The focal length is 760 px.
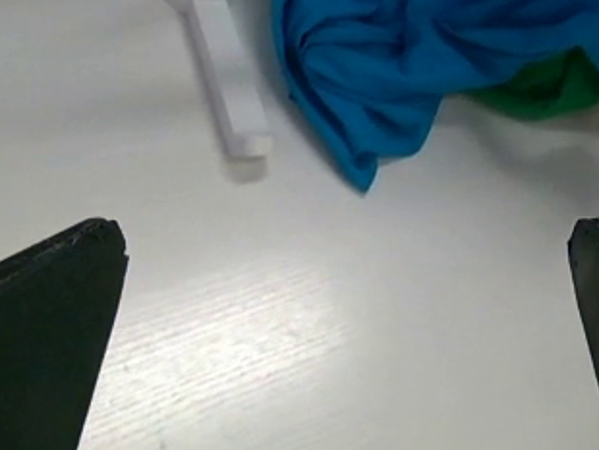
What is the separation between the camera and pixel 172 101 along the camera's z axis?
0.561m

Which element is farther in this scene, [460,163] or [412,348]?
[460,163]

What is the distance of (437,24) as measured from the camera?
625 millimetres

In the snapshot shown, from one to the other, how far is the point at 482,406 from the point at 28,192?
32.4cm

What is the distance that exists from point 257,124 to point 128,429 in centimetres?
22.7

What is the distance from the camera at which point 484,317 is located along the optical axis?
1.807ft

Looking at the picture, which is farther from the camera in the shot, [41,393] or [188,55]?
[188,55]

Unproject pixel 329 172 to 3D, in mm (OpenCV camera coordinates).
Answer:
(23, -40, 575)

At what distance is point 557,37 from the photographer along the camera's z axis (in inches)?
22.47

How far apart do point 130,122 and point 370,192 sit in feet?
0.599

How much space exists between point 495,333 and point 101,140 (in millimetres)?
309

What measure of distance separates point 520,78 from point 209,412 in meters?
0.412

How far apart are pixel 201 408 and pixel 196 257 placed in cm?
9.8

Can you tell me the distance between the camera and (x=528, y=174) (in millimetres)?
648

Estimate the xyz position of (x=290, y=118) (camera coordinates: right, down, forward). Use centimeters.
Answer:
(-0.6, -8.3, 59.1)

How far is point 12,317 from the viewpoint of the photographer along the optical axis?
0.111 metres

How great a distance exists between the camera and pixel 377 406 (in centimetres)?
48.6

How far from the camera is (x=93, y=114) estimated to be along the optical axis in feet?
1.747

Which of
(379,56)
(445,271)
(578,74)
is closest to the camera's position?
(445,271)

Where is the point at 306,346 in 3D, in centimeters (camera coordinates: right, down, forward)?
(0.5, 7.7, 49.3)

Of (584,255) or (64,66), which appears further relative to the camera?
(64,66)

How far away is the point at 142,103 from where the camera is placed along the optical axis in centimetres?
55.1

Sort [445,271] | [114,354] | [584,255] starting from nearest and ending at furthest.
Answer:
1. [584,255]
2. [114,354]
3. [445,271]
